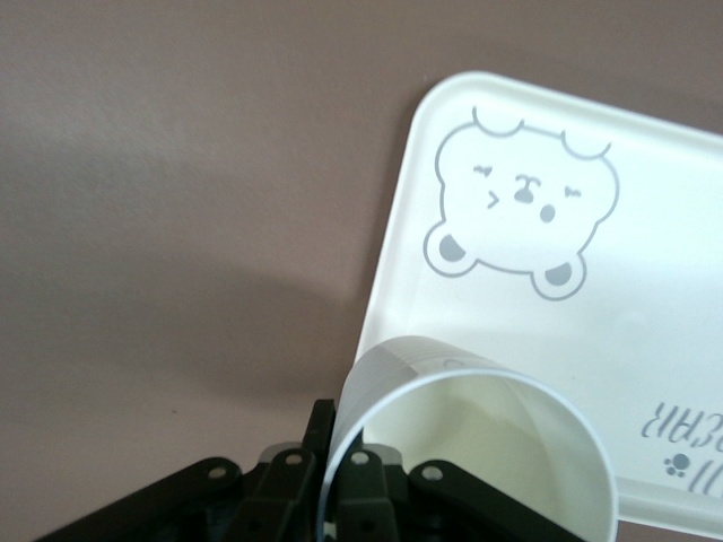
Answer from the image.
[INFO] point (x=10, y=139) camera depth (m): 0.224
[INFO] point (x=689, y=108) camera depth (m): 0.237
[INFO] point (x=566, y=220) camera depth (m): 0.239
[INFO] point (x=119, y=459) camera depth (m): 0.250
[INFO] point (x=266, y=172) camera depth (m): 0.232
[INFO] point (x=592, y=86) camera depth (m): 0.233
